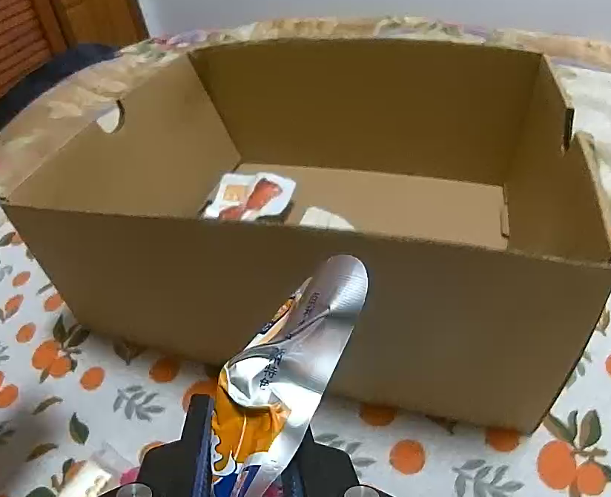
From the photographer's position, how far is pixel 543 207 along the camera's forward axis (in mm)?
239

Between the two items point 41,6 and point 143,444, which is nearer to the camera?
point 143,444

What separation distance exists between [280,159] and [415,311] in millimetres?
288

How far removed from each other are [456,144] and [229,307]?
0.814 feet

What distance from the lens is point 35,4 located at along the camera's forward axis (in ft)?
2.416

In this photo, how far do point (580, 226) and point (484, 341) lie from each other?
0.217 feet

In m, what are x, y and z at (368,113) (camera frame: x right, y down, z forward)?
(0.055, -0.113, 0.369)

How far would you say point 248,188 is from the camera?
375 millimetres

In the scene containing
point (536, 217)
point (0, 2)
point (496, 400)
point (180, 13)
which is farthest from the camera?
point (180, 13)

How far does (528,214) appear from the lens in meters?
0.272

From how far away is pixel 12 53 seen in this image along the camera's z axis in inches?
28.42

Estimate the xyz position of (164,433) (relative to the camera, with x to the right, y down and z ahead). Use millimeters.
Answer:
(-78, 105, 235)

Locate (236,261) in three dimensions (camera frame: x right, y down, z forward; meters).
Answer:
(-0.028, 0.005, 0.183)

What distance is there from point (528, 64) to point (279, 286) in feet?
0.853

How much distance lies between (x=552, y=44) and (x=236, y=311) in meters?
0.790

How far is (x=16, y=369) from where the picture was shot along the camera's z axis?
0.920 ft

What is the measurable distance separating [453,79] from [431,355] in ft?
0.763

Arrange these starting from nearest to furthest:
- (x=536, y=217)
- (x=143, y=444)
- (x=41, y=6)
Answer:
1. (x=143, y=444)
2. (x=536, y=217)
3. (x=41, y=6)

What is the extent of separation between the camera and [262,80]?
0.380 meters

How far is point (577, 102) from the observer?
54.5 centimetres

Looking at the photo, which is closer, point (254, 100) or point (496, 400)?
point (496, 400)

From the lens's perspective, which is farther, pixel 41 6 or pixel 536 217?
pixel 41 6

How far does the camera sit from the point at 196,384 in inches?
10.21
